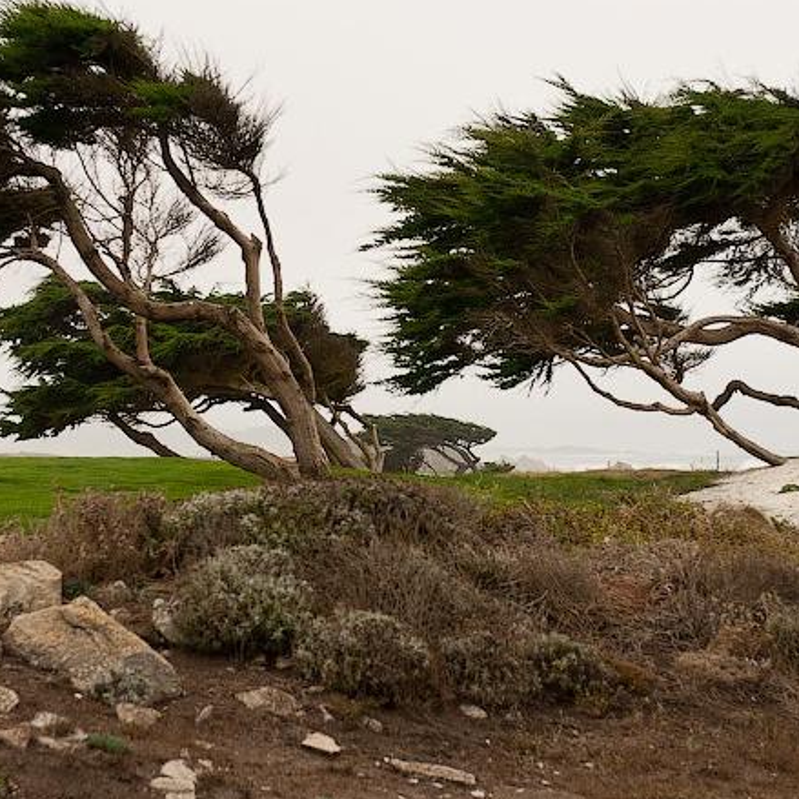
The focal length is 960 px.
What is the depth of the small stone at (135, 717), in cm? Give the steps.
Endpoints: (114, 707), (160, 718)
Actual size ≈ 29.5 cm
Size in pixels = √((160 − 114)² + (718 − 707)²) = 47 px
Distance = focal length × actual size ÷ size in pixels = 960 × 29.5 ÷ 47 = 602.6 cm
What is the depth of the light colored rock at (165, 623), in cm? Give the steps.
Endpoints: (157, 598), (170, 643)
Actual size ≈ 38.8 cm
Size in pixels = √((170 − 157)² + (643 − 598)²) = 47 px
Distance = focal length × actual size ÷ size in pixels = 960 × 38.8 ÷ 47 = 792.5 cm
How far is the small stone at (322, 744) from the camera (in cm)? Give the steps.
Endpoints: (304, 737), (342, 751)
Actual size ≈ 26.1 cm
Size in pixels = √((342 − 304)² + (751 − 737)²) = 40 px
Distance = focal length × actual size ÷ size in pixels = 960 × 26.1 ÷ 40 = 626.4 cm
